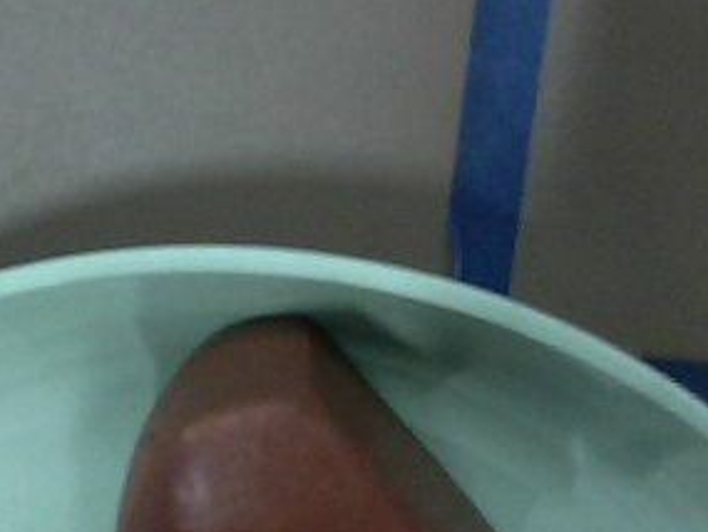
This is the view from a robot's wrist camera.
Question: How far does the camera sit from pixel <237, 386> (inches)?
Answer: 5.3 in

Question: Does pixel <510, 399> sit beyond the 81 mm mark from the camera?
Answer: yes

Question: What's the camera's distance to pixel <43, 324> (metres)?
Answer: 0.146 m

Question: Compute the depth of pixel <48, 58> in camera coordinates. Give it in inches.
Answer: 6.1 in

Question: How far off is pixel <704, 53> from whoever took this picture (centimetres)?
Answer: 15.7 cm

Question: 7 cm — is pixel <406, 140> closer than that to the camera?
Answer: no

